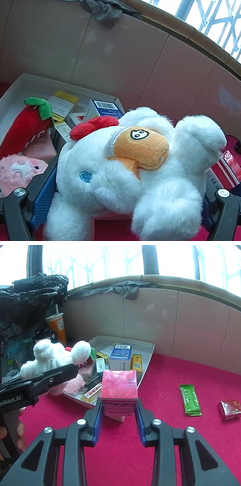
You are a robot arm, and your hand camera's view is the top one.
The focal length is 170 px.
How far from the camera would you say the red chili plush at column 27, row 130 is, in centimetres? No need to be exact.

It's about 19 centimetres away.

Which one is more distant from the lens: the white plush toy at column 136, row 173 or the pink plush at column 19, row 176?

The pink plush, I'd say.

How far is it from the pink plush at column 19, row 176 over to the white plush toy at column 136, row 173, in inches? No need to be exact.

Looks like 6 inches.

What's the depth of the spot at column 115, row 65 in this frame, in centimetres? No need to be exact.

Somewhere near 40 centimetres.

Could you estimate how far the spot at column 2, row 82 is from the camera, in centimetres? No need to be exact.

The spot at column 2, row 82 sits about 34 centimetres away.

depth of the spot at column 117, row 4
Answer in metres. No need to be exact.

It's about 0.32 metres away.

